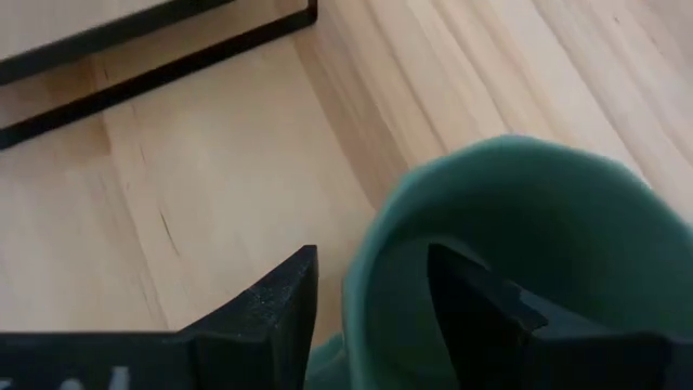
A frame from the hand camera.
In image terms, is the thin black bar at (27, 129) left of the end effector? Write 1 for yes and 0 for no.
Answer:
1
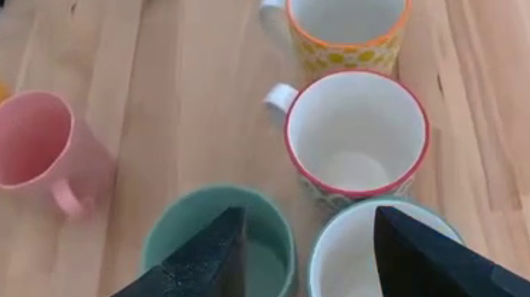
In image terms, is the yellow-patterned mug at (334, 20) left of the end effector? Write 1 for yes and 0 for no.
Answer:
0
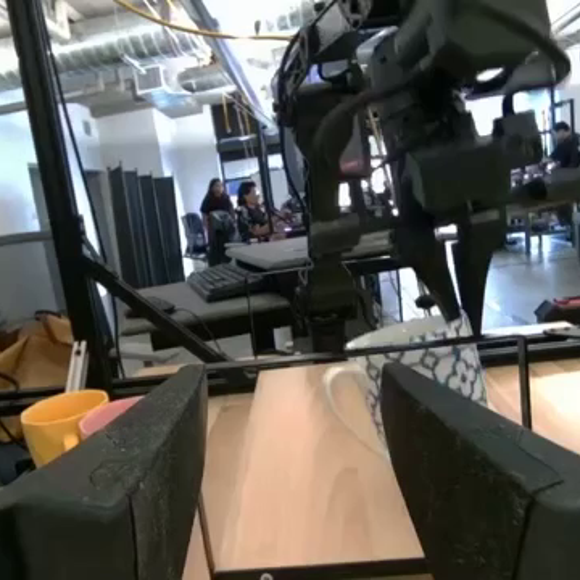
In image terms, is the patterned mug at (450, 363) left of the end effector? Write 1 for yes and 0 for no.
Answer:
0
